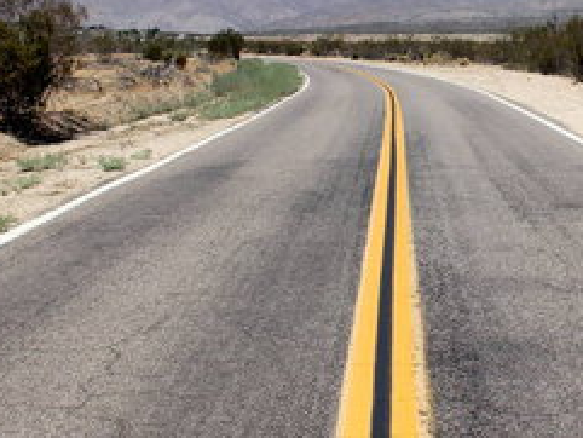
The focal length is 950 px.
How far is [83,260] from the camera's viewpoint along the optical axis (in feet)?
26.1

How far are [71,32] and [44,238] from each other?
50.7 ft

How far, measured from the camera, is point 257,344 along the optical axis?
5.48 m

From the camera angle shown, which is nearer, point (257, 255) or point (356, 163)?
point (257, 255)

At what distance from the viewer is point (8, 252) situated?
8346 mm

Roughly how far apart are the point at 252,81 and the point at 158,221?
2593cm

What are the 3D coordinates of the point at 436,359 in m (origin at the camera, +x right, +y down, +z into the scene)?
(0.78, 0.76, 5.07)

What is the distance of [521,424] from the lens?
163 inches

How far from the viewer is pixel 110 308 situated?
6.46 metres

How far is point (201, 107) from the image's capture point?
26830 millimetres

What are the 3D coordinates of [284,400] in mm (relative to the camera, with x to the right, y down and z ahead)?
(-32, 873, 4584)

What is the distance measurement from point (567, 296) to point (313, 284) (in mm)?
1774

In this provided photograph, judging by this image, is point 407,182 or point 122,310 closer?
point 122,310

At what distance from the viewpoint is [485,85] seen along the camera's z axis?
119 ft

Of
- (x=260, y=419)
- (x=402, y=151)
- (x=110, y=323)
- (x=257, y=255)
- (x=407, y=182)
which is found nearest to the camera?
(x=260, y=419)

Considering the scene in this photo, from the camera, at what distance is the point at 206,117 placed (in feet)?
76.5

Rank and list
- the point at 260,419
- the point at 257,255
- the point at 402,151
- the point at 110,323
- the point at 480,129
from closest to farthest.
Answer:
the point at 260,419 → the point at 110,323 → the point at 257,255 → the point at 402,151 → the point at 480,129

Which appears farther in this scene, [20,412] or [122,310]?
[122,310]

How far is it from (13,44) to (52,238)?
1282 cm

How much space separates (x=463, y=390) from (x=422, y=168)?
8.50 m

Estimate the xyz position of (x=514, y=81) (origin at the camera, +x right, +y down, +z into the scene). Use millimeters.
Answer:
(9251, -5731, 39163)

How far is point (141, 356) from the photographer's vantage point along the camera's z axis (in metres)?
5.40

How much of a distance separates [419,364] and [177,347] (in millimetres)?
1428
